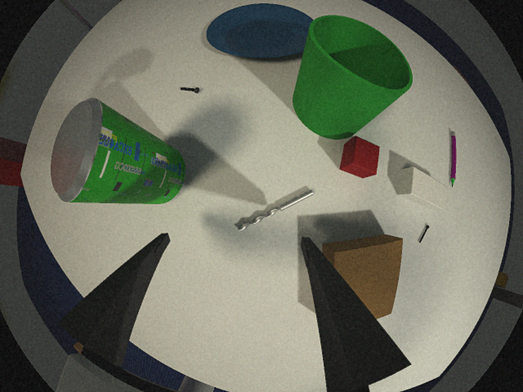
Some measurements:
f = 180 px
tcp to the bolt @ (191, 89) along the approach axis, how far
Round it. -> Approx. 4 inches.
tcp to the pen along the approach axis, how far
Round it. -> Approx. 3 inches.
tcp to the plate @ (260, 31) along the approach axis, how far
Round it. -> Approx. 6 inches.
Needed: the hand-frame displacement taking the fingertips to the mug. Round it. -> Right: 3 inches, up: 4 inches and forward: 1 inch.
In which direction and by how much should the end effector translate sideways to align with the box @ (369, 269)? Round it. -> Right: 5 inches.
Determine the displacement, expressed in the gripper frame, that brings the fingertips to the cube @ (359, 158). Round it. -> Right: 4 inches, up: 2 inches and forward: 2 inches.
